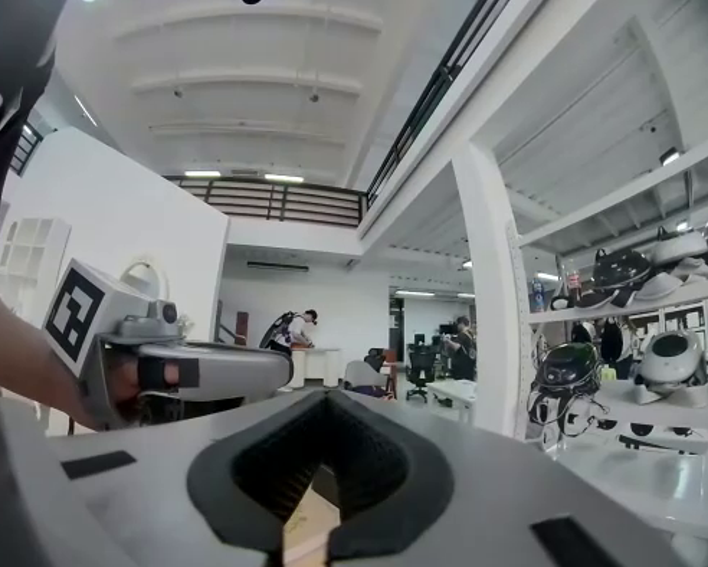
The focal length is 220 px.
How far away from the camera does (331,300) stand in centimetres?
462.5

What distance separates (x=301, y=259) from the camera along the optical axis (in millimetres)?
4465

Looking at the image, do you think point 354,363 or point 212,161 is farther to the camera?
point 212,161

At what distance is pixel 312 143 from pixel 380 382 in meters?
6.226

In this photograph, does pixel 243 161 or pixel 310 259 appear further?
pixel 243 161

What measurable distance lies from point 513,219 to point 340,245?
2760 mm

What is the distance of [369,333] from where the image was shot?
4.712 m

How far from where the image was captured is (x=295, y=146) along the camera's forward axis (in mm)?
5578

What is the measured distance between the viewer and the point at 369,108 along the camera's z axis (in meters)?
3.708

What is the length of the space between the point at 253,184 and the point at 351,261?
8.253 feet

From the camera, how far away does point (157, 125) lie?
12.800 ft

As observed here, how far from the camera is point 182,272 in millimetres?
1520

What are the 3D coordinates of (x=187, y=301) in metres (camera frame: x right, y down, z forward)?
(-1.372, 0.149, 1.491)

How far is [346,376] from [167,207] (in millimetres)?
2414

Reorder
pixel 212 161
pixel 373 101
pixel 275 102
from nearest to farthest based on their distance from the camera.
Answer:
pixel 373 101, pixel 275 102, pixel 212 161

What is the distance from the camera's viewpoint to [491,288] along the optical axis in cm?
118.0

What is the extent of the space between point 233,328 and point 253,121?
17.445ft

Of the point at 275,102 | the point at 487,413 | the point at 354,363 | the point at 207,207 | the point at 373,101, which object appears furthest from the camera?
the point at 275,102

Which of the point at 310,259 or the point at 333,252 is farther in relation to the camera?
the point at 310,259

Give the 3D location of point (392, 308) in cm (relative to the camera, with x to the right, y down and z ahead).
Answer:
(94.4, 61.6, 532.7)

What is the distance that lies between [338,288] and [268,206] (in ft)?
7.334

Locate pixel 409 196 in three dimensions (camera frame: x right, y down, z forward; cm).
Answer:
(59.2, -91.0, 219.1)

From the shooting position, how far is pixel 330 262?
4796 mm
